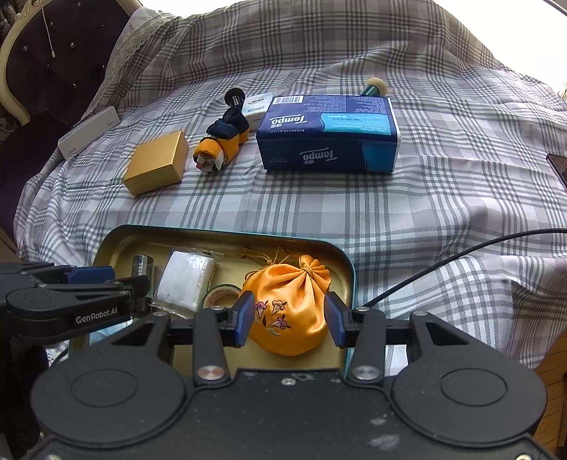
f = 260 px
> I'd like to know which is nearer the camera: the point at 498,318 or the point at 482,64.
The point at 498,318
> What depth does the camera see the point at 476,281 at? I need it in cm.
About 18.2 cm
> Depth reading at the point at 241,291? I need it in cm.
About 23.0 cm
> From where this photo was taken, how far away is the point at 382,202? I need it in cm.
About 28.0 cm
> Between the point at 286,111 and the point at 86,109, how much farther out is the latter? I need it in cm.
About 23.6 cm
